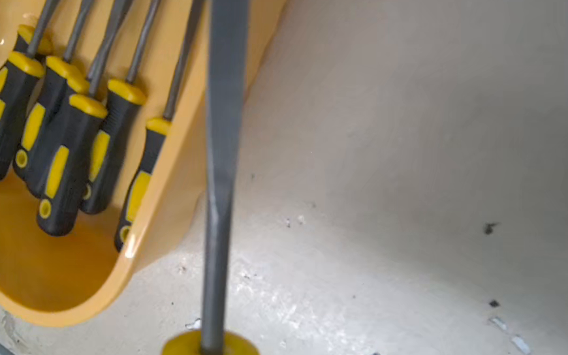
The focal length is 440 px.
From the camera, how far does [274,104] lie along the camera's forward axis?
191 millimetres

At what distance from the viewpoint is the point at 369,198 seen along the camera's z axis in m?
0.182

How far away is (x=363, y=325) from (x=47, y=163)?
6.38 inches

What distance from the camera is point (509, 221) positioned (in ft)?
0.558

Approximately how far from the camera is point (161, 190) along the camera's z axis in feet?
0.440

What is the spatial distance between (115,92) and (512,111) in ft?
0.509

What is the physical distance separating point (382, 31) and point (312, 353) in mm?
123

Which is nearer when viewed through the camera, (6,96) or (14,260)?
(14,260)

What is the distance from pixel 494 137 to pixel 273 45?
0.286ft

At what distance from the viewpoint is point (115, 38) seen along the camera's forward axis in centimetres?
20.6

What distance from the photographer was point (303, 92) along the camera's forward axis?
0.188 meters

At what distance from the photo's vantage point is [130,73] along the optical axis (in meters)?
0.199

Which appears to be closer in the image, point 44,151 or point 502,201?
point 502,201

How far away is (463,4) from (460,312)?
101 millimetres

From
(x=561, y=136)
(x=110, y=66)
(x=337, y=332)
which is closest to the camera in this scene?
(x=561, y=136)

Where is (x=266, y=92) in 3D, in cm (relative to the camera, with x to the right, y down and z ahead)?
(-0.9, -3.2, 19.2)

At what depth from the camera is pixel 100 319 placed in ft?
0.726

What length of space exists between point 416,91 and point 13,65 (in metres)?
0.181

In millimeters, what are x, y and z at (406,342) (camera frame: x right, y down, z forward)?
(47, 62, 180)

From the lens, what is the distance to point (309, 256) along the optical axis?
0.189 metres

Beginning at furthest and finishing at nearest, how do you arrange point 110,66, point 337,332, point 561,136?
point 110,66 > point 337,332 > point 561,136

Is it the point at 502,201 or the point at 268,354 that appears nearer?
the point at 502,201

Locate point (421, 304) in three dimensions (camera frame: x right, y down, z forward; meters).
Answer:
(0.051, 0.047, 0.178)
